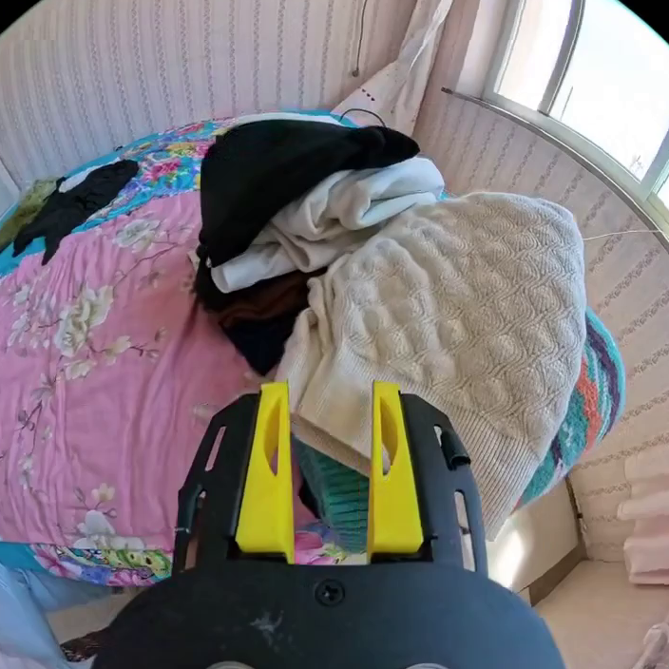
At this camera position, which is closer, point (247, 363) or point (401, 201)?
point (401, 201)

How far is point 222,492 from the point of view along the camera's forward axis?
62 millimetres

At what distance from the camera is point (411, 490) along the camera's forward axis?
64 mm

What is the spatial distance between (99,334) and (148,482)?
0.30 m

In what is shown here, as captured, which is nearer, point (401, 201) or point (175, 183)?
point (401, 201)

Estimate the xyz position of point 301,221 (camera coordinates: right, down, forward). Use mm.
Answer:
(-36, -128, 294)

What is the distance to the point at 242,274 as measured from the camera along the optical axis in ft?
1.00

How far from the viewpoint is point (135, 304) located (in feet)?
1.41

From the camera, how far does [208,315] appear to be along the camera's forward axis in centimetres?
43.8

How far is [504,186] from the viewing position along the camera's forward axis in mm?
1204

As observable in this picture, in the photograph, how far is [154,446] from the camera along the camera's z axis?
0.29 metres

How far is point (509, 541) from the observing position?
2.715 ft

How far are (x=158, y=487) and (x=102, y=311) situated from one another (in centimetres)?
37.6

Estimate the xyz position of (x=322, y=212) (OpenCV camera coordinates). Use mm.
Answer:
(-13, -135, 285)

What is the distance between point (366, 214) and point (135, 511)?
478mm

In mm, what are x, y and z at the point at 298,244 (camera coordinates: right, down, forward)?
(-42, -109, 317)

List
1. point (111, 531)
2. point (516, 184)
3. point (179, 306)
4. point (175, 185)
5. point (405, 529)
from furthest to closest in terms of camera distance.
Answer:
point (516, 184), point (175, 185), point (179, 306), point (111, 531), point (405, 529)

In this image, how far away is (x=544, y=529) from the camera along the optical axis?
0.85 m

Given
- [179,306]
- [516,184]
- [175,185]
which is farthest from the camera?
[516,184]

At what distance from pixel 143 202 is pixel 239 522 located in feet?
3.14

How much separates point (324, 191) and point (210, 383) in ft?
0.97

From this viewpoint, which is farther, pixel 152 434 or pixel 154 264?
pixel 154 264

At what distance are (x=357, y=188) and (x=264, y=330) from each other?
0.721ft
